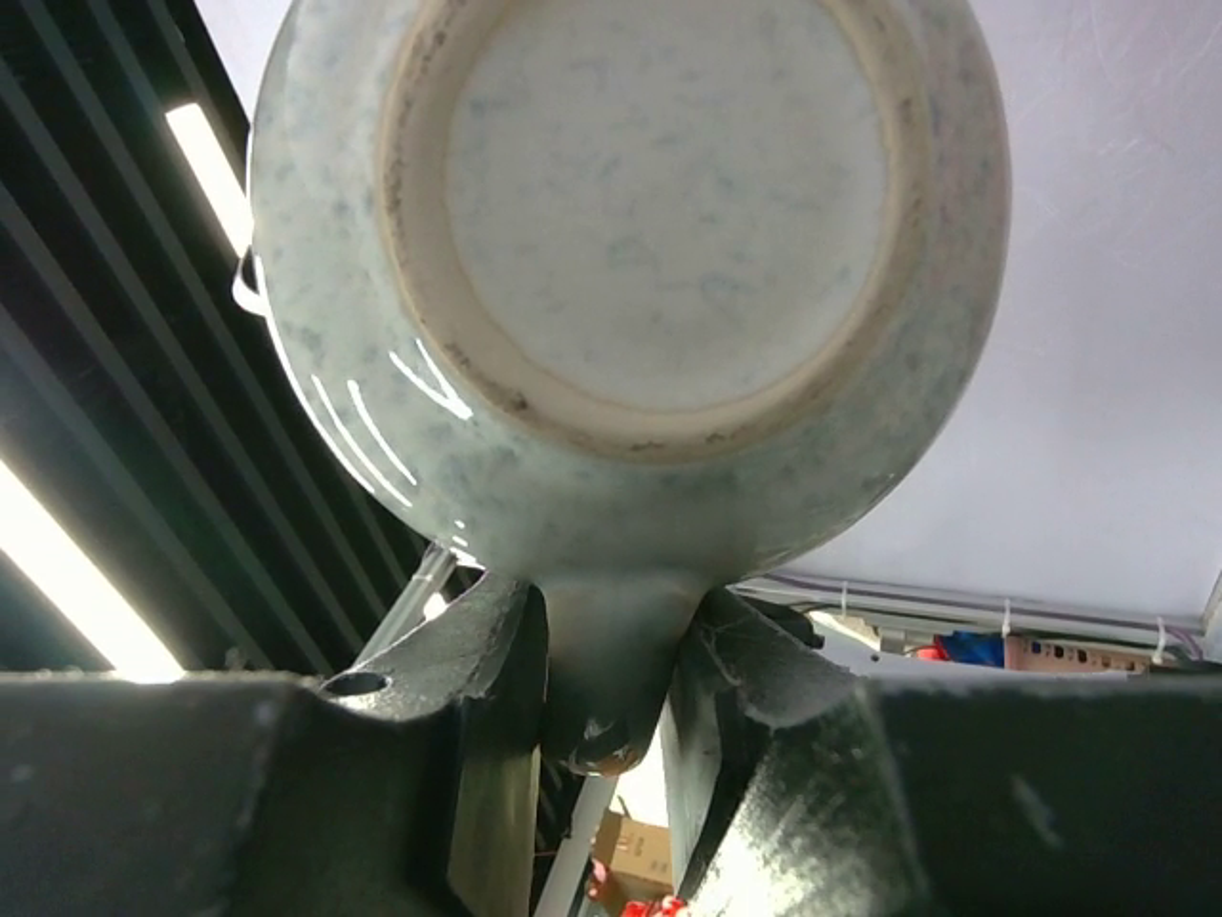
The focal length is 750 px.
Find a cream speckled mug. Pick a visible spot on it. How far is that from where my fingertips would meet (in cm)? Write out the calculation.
Where the fingertips would meet: at (601, 545), depth ≈ 14.9 cm
Cream speckled mug: at (634, 276), depth ≈ 8.0 cm
Forward = object depth − fingertip depth = 8.0 − 14.9 = -6.9 cm
Right of the fingertips ≈ 0.4 cm
Down from the fingertips ≈ -3.7 cm
Straight-line distance = √(forward² + right² + down²) = √((-6.9)² + 0.4² + (-3.7)²) = 7.8 cm
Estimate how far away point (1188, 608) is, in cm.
76.2
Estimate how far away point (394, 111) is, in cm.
7.7
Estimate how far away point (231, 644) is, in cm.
219.1
